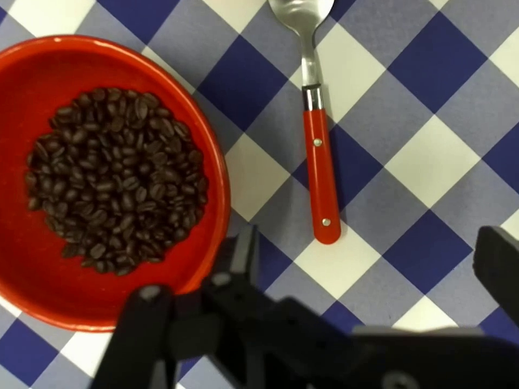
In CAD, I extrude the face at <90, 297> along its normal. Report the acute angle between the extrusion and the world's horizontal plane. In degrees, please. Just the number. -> 17
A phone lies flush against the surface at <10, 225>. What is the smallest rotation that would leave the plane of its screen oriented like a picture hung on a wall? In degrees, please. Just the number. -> 33
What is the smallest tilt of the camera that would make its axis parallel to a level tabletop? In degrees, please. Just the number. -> 75
